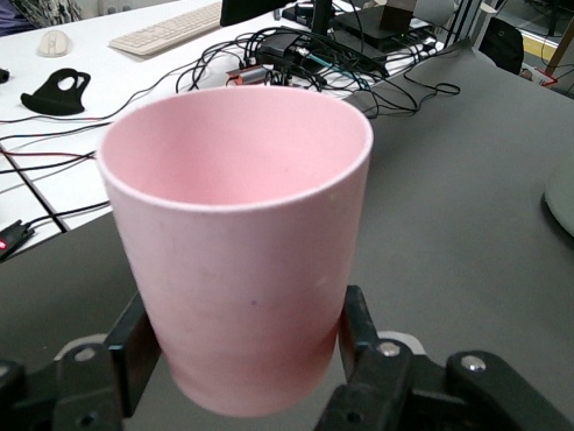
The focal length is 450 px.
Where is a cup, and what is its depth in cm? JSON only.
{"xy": [235, 183], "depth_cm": 16.0}
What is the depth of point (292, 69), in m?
1.06
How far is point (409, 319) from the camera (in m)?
0.60
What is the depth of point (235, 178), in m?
0.16
